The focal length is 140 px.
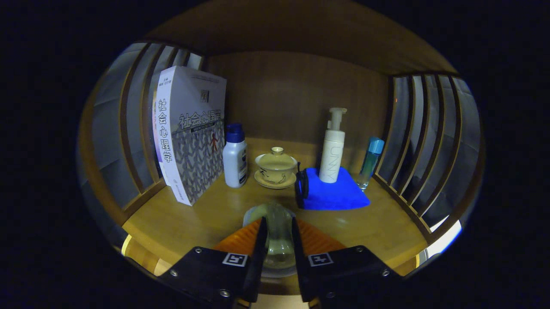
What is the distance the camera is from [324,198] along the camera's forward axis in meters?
0.23

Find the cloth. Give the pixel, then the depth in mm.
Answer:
(333, 195), 232 mm

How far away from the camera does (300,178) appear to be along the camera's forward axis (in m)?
0.29

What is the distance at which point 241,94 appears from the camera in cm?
30.1

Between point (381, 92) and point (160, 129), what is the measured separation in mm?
486

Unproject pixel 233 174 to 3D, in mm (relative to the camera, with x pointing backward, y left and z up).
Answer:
(-246, 83, -29)

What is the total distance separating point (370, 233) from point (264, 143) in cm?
32.2

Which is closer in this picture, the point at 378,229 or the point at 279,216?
the point at 279,216

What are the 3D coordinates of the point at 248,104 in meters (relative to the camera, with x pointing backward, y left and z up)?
(-0.313, 0.074, 0.154)

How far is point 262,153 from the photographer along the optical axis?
14.23 inches

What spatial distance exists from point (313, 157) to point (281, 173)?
0.462ft

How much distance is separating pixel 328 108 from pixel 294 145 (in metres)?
0.14

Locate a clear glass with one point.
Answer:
(275, 223)

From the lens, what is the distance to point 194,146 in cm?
19.9

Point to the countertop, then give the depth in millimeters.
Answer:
(206, 214), 188 millimeters

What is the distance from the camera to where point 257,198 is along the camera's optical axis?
245 millimetres

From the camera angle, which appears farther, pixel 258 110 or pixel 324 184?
pixel 258 110

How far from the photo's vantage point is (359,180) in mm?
284

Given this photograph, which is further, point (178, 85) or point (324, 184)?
point (324, 184)

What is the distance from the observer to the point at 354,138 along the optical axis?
0.33m
